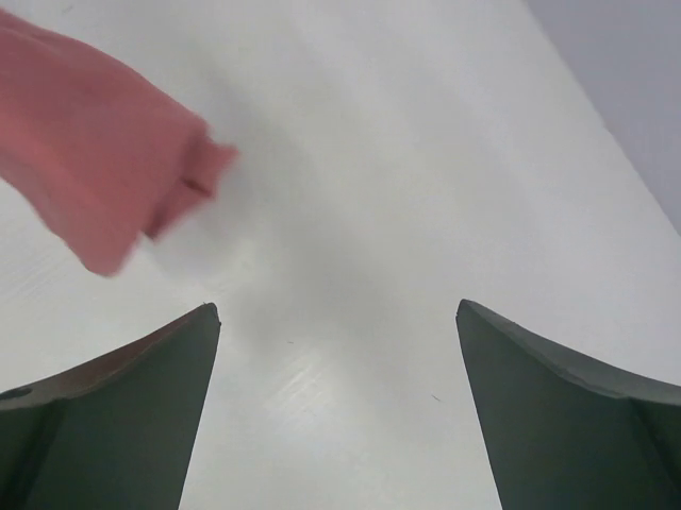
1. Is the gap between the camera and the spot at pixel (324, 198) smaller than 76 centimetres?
Yep.
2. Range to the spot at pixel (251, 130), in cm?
40.7
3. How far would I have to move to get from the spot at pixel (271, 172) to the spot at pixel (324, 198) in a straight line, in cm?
5.7
